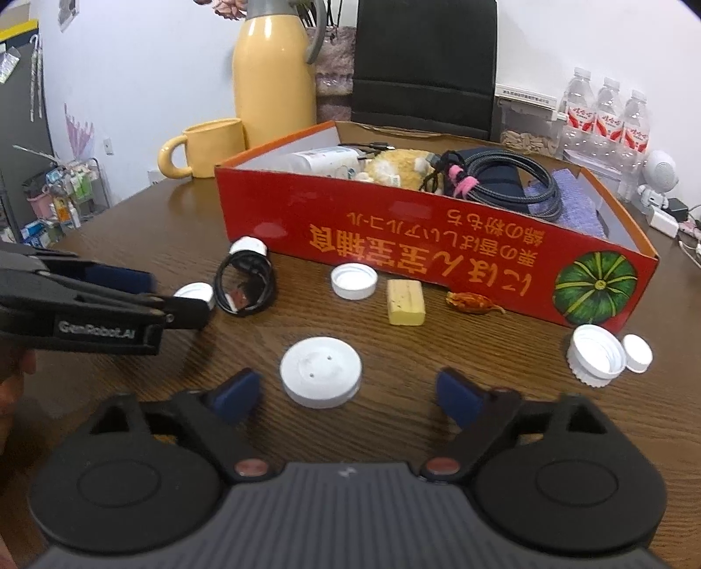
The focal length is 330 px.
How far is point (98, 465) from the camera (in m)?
0.04
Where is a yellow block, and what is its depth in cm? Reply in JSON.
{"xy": [405, 302], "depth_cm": 19.5}
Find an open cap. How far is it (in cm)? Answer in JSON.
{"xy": [354, 281], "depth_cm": 21.5}
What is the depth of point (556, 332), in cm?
18.6
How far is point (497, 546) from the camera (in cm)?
3.4
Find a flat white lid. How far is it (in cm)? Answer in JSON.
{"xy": [321, 371], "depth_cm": 15.8}
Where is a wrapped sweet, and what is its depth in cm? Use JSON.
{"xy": [470, 302], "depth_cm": 19.7}
